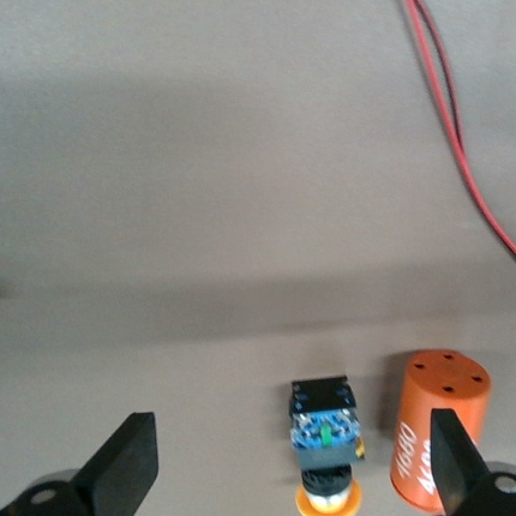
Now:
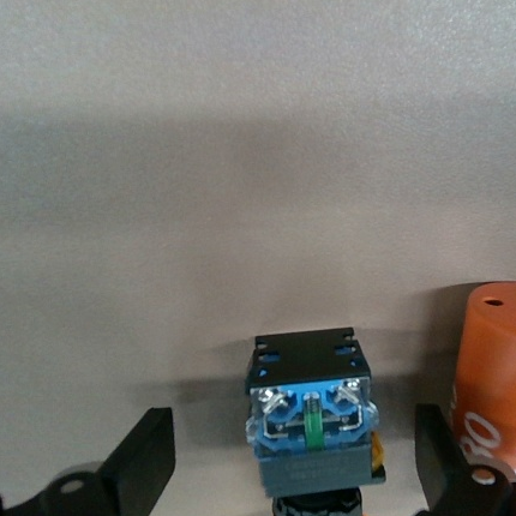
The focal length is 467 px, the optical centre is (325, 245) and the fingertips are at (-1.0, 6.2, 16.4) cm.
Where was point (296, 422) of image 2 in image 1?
[317, 431]
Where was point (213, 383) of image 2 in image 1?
[267, 405]
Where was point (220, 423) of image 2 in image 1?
[271, 426]
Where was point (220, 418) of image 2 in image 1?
[271, 423]
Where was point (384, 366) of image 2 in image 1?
[363, 397]
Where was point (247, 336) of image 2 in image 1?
[287, 381]
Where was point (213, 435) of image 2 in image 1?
[267, 432]
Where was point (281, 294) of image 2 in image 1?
[306, 359]
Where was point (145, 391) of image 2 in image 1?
[230, 409]
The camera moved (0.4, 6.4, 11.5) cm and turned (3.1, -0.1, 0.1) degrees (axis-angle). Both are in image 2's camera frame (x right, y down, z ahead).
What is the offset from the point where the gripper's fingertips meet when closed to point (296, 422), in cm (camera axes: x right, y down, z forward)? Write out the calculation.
In image 1: (317, 431)
Lens distortion: small
Corrected for the turn = (317, 431) rotated by (-3.1, 0.1, -0.1) degrees = (318, 461)
Parallax in y = 461 - 422 = 39 px
Pixels from centre = 461 - 245 = 216 px
Depth = (focal length * move down - pixels from centre * move ahead) / parallax = (467 * 6.4 - 216 * 11.5) / 39 = (2988.8 - 2484) / 39 = 504.8 / 39 = 12.9 cm
Right of the camera = (x - centre x) * depth / focal length = (296 - 325) * 12.9 / 467 = -0.8 cm
Down from the camera = (y - centre y) * depth / focal length = (422 - 245) * 12.9 / 467 = 4.9 cm
Offset = (right, down, depth) - fingertips = (-0.8, 4.9, 12.9) - (-1.0, 6.2, 16.4) = (0.2, -1.3, -3.5) cm
Between the fingers? maybe
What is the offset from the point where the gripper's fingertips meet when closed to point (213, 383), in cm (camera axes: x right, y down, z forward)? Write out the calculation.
In image 1: (267, 405)
Lens distortion: small
Corrected for the turn = (267, 405) rotated by (-3.1, 0.1, -0.1) degrees = (267, 434)
Parallax in x = 267 - 213 = 54 px
Pixels from centre = 267 - 325 = -58 px
Depth = (focal length * move right - pixels from centre * move ahead) / parallax = (467 * 0.4 - (-58) * 11.5) / 54 = (186.8 - (-667)) / 54 = 853.8 / 54 = 15.8 cm
Right of the camera = (x - centre x) * depth / focal length = (213 - 325) * 15.8 / 467 = -3.8 cm
Down from the camera = (y - centre y) * depth / focal length = (383 - 245) * 15.8 / 467 = 4.7 cm
Offset = (right, down, depth) - fingertips = (-3.8, 4.7, 15.8) - (-1.0, 6.2, 16.4) = (-2.8, -1.5, -0.6) cm
Between the fingers? maybe
